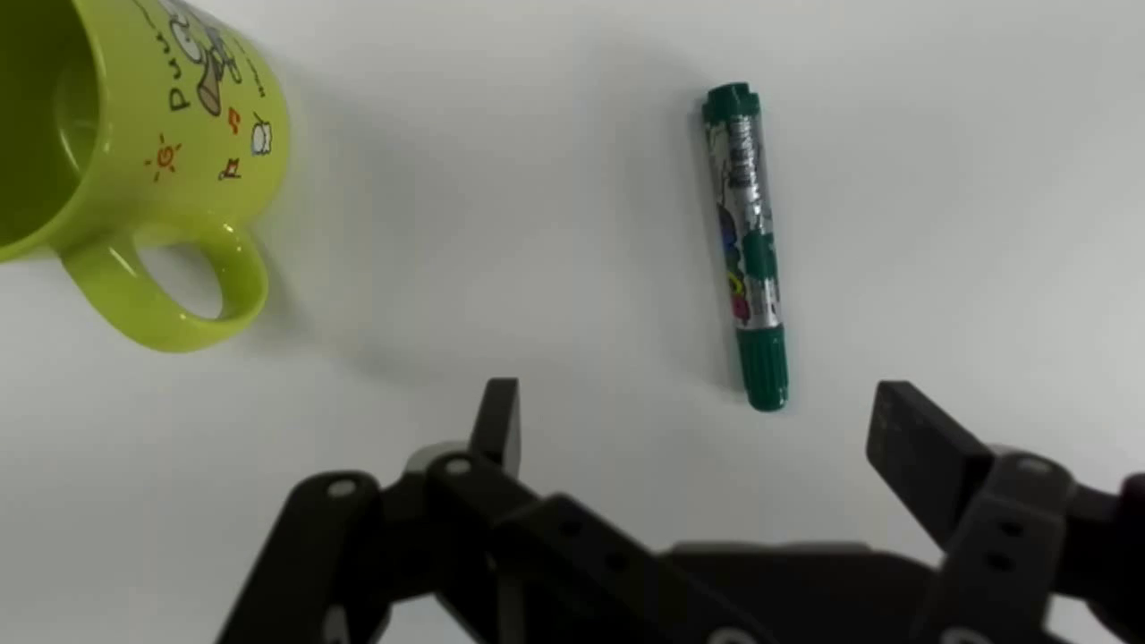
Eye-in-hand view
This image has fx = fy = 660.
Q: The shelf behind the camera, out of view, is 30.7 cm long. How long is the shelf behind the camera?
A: The shelf behind the camera is 30.7 cm long.
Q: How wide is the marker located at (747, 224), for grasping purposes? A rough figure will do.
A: about 2 centimetres
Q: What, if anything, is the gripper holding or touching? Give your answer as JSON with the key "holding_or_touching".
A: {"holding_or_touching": null}
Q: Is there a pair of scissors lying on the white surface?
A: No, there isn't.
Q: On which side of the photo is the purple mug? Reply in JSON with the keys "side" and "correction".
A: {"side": "left", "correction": "The mug is yellow-green, not purple."}
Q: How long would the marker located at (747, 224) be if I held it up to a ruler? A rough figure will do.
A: about 12 centimetres
